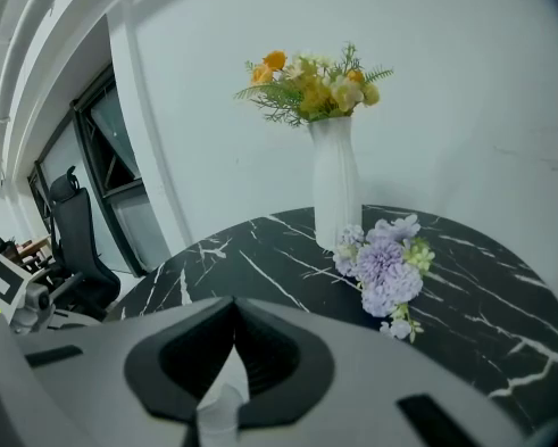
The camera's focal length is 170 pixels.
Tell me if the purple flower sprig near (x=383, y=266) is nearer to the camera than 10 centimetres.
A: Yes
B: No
B

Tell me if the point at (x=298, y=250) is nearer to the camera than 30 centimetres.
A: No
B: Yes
A

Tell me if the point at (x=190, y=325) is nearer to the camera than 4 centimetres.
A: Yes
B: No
B

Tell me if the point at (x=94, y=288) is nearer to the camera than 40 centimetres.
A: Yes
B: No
B

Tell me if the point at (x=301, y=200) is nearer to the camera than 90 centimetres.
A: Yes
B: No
A

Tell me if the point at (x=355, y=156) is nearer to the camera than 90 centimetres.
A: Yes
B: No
A

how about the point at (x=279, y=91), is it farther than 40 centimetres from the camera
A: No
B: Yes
A

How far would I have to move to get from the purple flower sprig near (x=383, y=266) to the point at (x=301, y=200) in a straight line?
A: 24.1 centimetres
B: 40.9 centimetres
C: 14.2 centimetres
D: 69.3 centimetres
B

